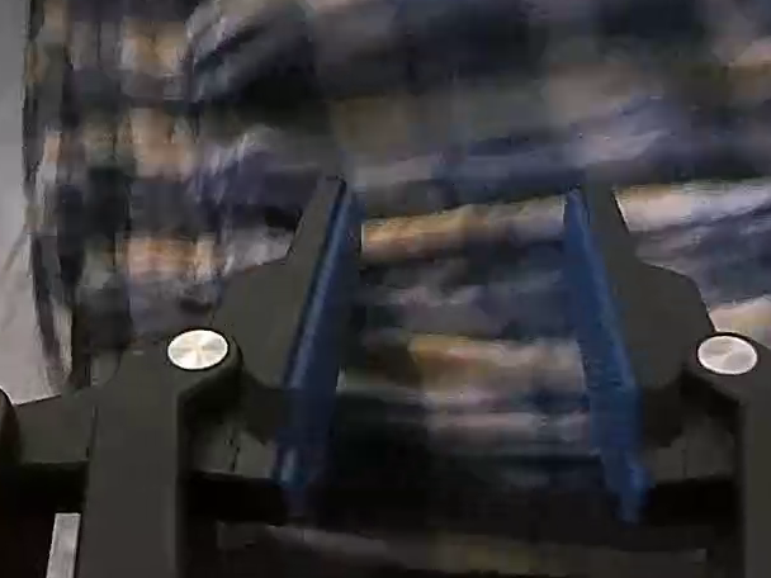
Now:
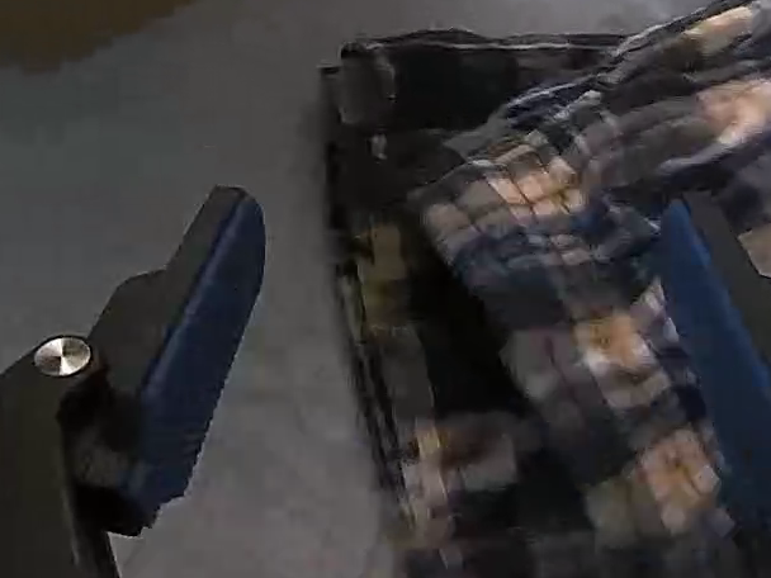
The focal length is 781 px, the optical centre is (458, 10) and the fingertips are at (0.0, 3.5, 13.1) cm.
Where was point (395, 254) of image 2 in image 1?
[55, 23]
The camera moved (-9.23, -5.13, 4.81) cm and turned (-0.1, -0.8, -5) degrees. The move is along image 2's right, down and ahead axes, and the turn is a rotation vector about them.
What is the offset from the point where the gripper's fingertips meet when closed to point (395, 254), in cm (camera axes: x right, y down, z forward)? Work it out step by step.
In image 1: (55, 23)
Lens distortion: too large to triangulate
Estimated depth: about 14.2 cm
Right of the camera: about -1.2 cm
Down from the camera: about 4.6 cm
From the fingertips = (right, down, depth) - fingertips = (-1.2, 4.6, 14.2) - (0.0, 3.5, 13.1) = (-1.2, 1.1, 1.1) cm
Between the fingers? maybe
